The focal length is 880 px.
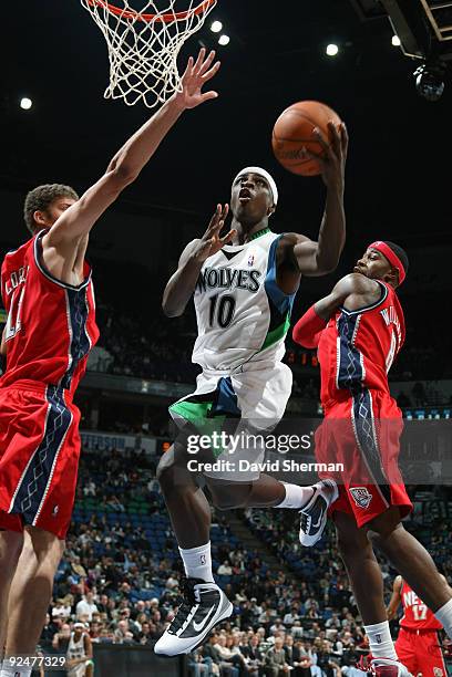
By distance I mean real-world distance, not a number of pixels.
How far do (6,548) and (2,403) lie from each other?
23.0 inches

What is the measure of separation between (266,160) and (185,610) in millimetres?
18782

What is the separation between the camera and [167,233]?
26078mm

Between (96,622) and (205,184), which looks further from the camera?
(205,184)

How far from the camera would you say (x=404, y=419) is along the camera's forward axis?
2328 centimetres

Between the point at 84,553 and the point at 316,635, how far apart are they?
15.7 ft

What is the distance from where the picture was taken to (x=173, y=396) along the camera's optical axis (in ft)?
82.4

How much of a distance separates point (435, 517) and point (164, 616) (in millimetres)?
10037

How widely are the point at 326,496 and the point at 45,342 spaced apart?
1.89 m

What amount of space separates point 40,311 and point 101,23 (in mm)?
2291

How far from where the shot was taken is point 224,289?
4582mm

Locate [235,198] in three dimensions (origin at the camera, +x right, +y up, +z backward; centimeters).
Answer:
(5, 75, -472)

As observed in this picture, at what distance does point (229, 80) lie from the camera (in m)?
18.5

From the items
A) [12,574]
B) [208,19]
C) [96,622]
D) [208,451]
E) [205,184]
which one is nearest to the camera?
[12,574]

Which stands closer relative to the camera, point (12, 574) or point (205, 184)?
point (12, 574)

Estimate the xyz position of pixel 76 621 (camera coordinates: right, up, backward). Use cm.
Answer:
(-220, -417, -1294)

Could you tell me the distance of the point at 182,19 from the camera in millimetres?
5738

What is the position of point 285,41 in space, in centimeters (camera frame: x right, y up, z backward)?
(115, 579, -1709)

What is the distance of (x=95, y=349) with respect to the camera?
24203 mm

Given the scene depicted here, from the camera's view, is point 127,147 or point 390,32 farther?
point 390,32

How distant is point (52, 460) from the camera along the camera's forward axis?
140 inches

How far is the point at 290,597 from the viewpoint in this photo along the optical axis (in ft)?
60.3

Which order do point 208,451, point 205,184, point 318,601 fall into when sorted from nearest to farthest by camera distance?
point 208,451 → point 318,601 → point 205,184
